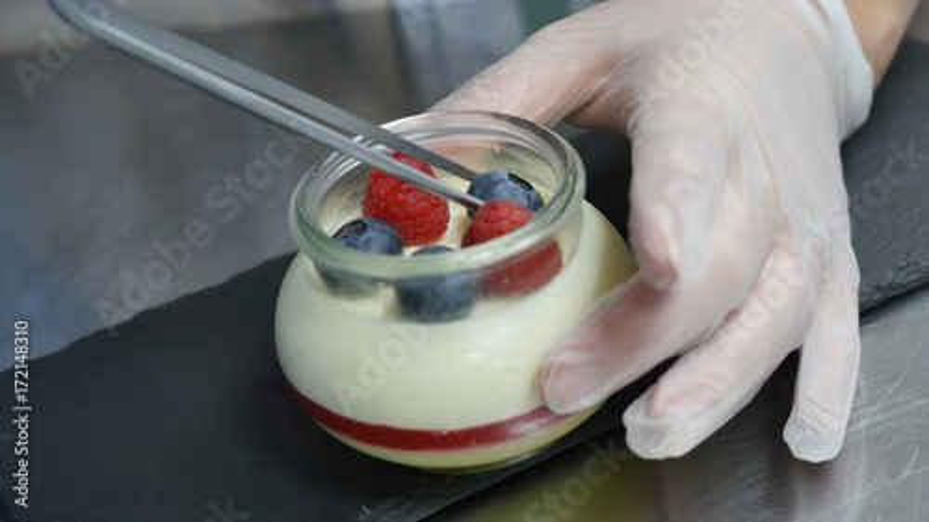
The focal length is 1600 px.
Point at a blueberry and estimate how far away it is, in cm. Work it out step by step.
Position in the image: (439, 292)
Edge pixels: (398, 300), (480, 287)
Apparent span = √((480 - 398)² + (300 - 287)²) = 83 px
Actual span ≈ 1.7 cm
Distance = focal length × actual span / apparent span = 1600 × 1.7 / 83 = 32.8 cm
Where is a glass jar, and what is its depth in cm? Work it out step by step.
Position in the image: (443, 357)
Edge pixels: (339, 435), (569, 145)
Apparent span = √((569 - 339)² + (435 - 145)²) = 370 px
Actual span ≈ 7.8 cm
Distance = focal length × actual span / apparent span = 1600 × 7.8 / 370 = 33.7 cm
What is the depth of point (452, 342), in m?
0.332
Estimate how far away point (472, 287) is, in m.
0.331
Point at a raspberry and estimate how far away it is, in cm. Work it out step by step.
Position in the image: (517, 266)
Edge pixels: (482, 205), (537, 288)
Apparent span = √((537 - 482)² + (288 - 205)²) = 100 px
Actual span ≈ 2.1 cm
Distance = focal length × actual span / apparent span = 1600 × 2.1 / 100 = 33.6 cm
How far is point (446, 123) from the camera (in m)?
0.373
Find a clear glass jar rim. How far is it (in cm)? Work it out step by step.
Position in the image: (463, 257)
Edge pixels: (292, 231), (582, 171)
Apparent span = √((582 - 292)² + (231 - 171)²) = 296 px
Actual span ≈ 6.2 cm
Distance = focal length × actual span / apparent span = 1600 × 6.2 / 296 = 33.5 cm
